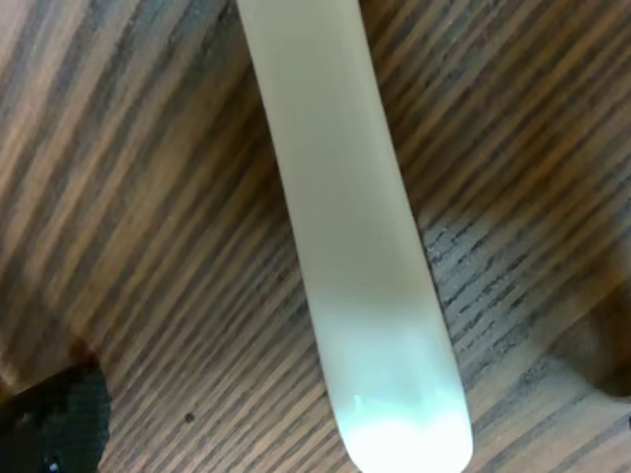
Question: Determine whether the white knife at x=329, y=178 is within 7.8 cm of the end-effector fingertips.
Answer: yes

